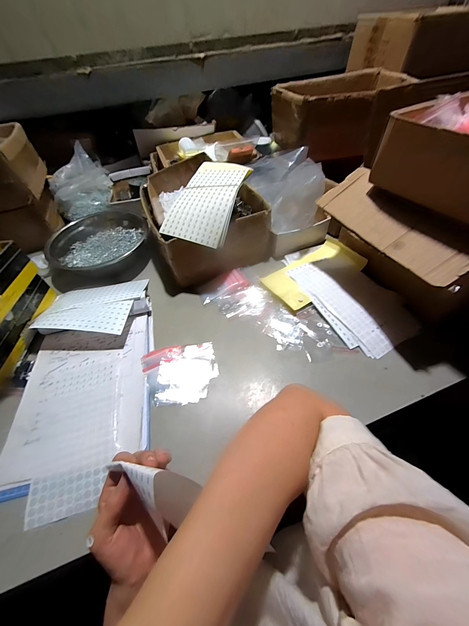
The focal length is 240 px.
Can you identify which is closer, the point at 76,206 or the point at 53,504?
the point at 53,504

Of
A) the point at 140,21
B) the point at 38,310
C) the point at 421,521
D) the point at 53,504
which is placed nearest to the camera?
the point at 421,521

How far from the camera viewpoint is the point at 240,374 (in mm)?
432

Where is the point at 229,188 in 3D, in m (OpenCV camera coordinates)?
(-0.010, -0.258, 0.496)

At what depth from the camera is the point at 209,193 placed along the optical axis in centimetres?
50.1

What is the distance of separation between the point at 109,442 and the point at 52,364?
0.690 feet

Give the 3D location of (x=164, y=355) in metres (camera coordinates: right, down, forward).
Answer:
(-0.129, 0.079, 0.444)

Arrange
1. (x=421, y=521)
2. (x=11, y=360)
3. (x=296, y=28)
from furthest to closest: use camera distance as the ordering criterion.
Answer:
(x=296, y=28)
(x=11, y=360)
(x=421, y=521)

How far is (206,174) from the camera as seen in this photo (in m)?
0.541

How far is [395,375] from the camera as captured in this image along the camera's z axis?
0.407m

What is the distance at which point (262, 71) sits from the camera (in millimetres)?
819

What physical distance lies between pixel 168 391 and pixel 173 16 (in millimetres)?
925

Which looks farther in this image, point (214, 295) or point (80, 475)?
point (214, 295)

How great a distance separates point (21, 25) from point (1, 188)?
37.0 centimetres

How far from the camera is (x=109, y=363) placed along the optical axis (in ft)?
1.474

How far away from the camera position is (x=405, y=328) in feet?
1.474

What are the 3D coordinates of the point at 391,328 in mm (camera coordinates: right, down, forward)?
(301, 30, 460)

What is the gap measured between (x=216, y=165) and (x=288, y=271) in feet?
0.978

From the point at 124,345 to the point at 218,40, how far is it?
89.1 cm

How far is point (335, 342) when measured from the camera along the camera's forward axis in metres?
0.454

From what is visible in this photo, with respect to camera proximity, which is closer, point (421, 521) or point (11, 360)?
point (421, 521)

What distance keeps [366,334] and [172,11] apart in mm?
920

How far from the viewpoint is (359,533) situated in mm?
160
